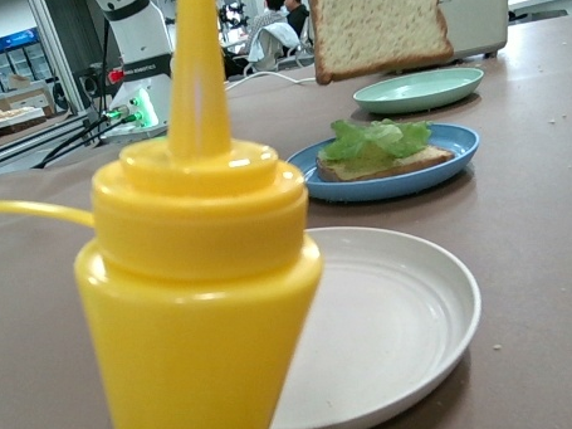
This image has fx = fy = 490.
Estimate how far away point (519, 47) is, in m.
1.035
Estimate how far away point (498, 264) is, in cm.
31.1
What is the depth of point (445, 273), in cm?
28.4
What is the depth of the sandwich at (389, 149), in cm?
51.4
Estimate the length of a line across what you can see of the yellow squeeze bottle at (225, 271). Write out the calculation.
True size ≈ 3.8 cm
Endpoints: (84, 304), (317, 250)
Apparent size = √((317 − 84)² + (304 − 250)²) = 239 px
